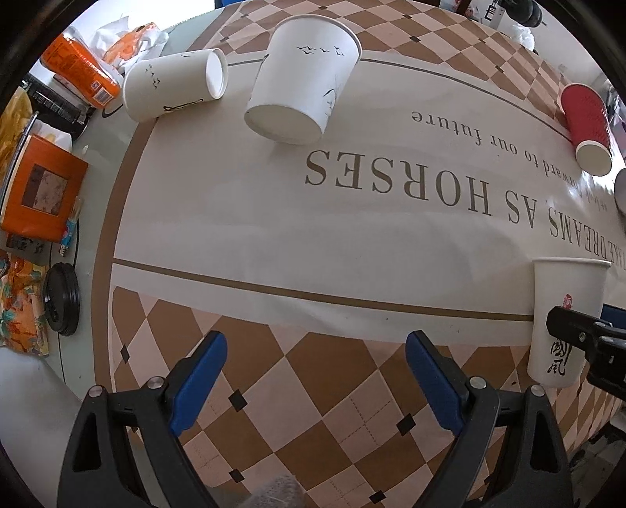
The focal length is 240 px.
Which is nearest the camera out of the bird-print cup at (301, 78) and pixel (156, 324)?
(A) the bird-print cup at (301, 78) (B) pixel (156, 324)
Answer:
A
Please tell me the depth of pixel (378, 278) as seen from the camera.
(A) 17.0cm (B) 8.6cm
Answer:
A
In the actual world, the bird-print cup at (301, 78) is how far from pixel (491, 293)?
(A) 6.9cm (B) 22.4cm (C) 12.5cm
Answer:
B
